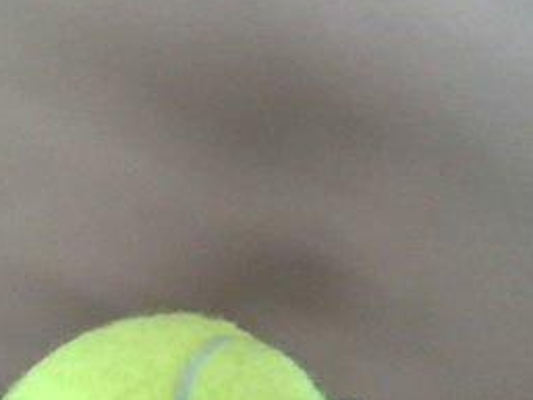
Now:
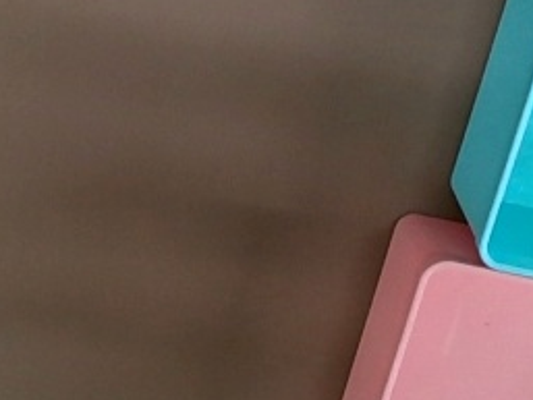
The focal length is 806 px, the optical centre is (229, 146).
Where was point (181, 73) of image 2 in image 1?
[329, 189]
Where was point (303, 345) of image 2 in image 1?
out of view
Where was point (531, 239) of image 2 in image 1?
out of view
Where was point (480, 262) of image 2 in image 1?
out of view
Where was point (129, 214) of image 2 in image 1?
out of view
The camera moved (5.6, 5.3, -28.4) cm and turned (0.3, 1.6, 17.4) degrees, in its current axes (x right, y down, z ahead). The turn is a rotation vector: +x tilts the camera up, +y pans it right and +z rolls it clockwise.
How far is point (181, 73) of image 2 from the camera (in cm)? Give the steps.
In image 1: (329, 189)
Lens distortion: small
Corrected for the turn = (329, 189) rotated by (-0.3, -1.6, -17.4) degrees = (315, 165)
Shift in x = 315 - 181 = 134 px
Pixels from centre = 315 - 229 = 86 px
Depth = (focal length · move right - pixels from centre · move ahead) / shift = (806 · 5.6 - 86 · (-28.4)) / 134 = (4513.6 - (-2442.4)) / 134 = 6956 / 134 = 51.9 cm
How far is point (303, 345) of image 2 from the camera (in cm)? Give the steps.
In image 1: out of view, so can't triangulate
Depth by eye ≈ 57.8 cm
